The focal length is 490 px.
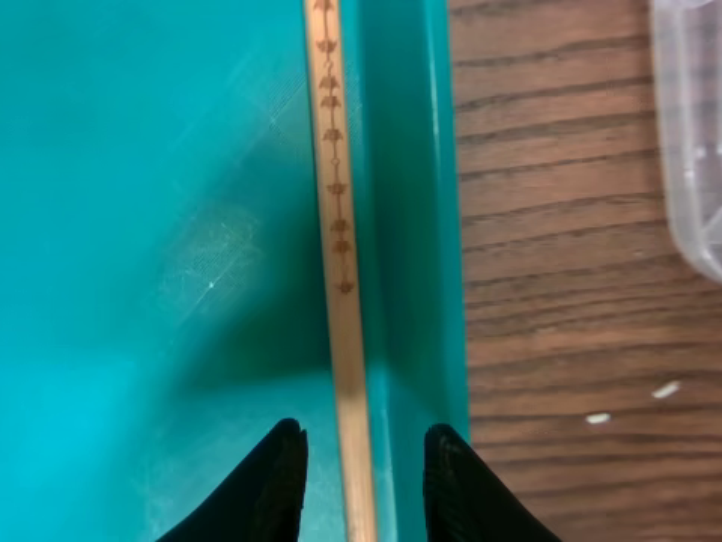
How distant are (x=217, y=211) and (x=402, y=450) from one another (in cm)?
7.2

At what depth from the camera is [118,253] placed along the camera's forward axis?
112 mm

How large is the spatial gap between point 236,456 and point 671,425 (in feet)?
0.382

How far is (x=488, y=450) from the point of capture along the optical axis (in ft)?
0.420

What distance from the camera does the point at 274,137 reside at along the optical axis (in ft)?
0.362

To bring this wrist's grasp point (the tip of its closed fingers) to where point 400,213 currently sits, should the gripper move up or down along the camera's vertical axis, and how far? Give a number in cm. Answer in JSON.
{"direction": "up", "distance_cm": 4.7}

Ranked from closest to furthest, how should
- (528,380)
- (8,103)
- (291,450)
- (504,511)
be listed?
(504,511) → (291,450) → (8,103) → (528,380)

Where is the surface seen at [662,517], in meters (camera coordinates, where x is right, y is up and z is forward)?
(0.085, -0.070, 0.135)

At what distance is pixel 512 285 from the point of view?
0.123 metres

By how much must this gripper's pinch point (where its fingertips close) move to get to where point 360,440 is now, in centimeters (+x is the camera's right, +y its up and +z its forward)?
(0.0, -0.8, 2.6)

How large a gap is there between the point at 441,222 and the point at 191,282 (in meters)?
0.059

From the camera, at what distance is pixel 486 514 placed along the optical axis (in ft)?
0.198

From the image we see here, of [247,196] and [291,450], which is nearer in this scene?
[291,450]

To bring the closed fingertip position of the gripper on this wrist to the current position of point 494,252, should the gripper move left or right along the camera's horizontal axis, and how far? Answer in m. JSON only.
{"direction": "right", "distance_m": 0.033}

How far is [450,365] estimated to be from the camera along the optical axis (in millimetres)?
106

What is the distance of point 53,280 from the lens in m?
0.112

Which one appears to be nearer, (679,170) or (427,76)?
(427,76)

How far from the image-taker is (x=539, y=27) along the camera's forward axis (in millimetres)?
115

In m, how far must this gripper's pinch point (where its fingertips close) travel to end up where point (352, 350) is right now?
0.027

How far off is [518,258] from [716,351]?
0.063 m

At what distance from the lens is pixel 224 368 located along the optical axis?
0.117 metres

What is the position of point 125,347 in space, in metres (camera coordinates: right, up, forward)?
(-0.055, -0.018, 0.115)

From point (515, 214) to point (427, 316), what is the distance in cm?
3.6

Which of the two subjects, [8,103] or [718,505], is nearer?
[8,103]

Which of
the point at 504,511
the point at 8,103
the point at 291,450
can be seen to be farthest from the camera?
the point at 8,103

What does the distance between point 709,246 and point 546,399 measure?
0.057m

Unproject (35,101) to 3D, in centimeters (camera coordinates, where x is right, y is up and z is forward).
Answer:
(-7.0, 3.7, 10.5)
